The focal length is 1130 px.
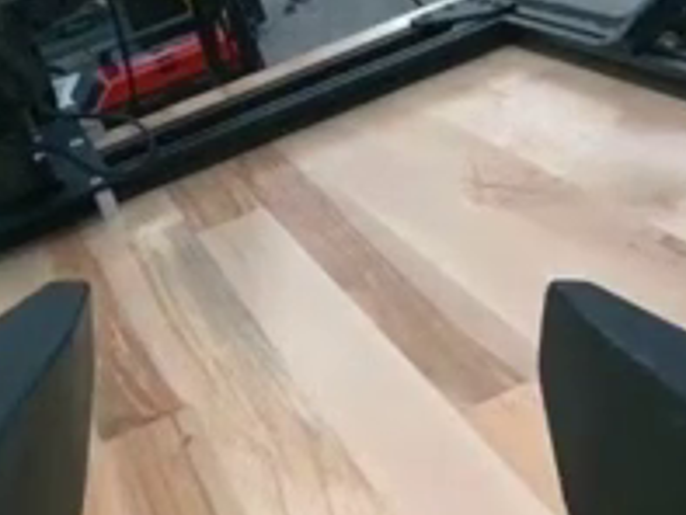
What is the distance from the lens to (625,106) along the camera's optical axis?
664 mm

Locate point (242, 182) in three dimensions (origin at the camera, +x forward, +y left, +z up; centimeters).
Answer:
(71.9, 6.5, 4.8)

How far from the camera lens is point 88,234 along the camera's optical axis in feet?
2.330

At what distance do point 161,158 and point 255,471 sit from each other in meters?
0.353

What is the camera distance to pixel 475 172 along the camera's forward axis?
0.641m

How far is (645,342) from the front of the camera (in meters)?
0.093

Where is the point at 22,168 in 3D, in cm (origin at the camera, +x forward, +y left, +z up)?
(73.4, 21.2, 5.8)

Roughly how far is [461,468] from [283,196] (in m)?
0.295

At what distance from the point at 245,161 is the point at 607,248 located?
0.955ft

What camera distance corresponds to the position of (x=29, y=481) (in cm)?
8.9

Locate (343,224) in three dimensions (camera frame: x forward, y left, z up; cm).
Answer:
(62.5, 0.2, 1.9)

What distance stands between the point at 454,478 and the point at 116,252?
1.054 ft

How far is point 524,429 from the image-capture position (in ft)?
1.409

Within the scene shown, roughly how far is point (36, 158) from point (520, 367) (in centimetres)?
40.1

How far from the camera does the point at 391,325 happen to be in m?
0.518

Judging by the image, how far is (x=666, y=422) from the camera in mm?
81

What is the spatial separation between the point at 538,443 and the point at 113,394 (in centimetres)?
20.3

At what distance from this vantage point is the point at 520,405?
17.43 inches
